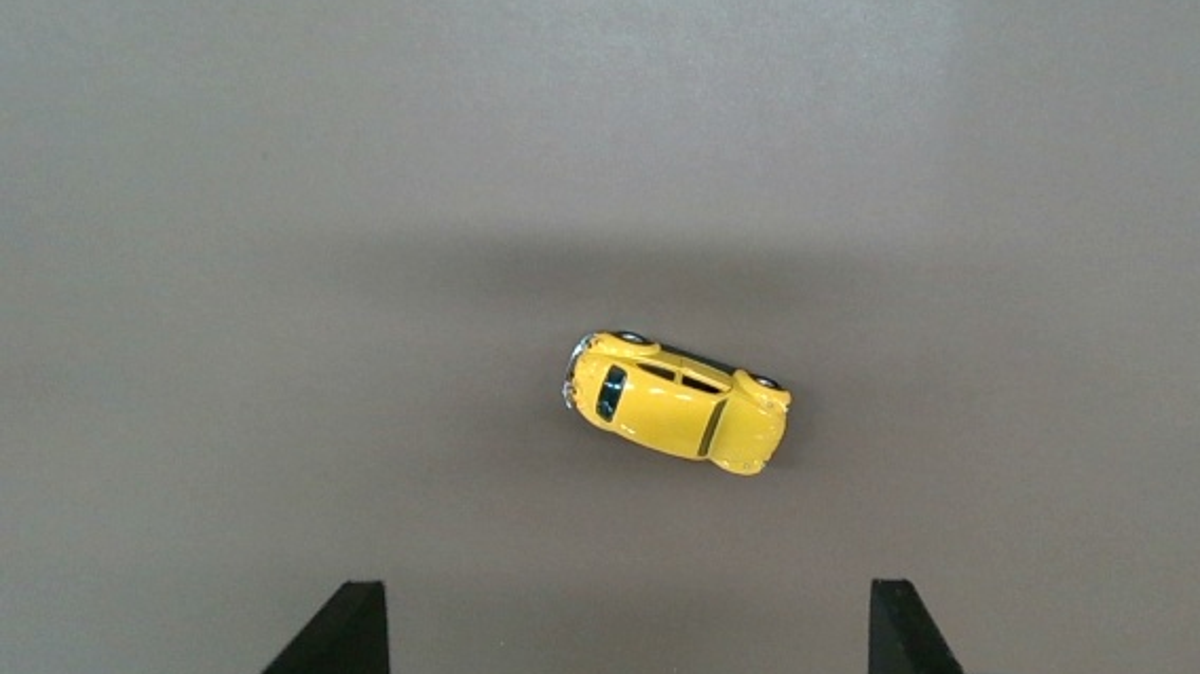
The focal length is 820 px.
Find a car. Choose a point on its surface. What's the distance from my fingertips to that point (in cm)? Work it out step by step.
Where the fingertips would meet: pixel (631, 597), depth ≈ 16.4 cm
Car: pixel (679, 400), depth ≈ 37.4 cm
Forward = object depth − fingertip depth = 37.4 − 16.4 = 21.0 cm
Right of the fingertips ≈ 0.9 cm
Down from the fingertips ≈ -1.1 cm
Distance = √(forward² + right² + down²) = √(21.0² + 0.9² + (-1.1)²) = 21.0 cm
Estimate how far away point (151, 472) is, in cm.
41.9
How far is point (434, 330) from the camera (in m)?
0.40
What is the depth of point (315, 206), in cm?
39.2
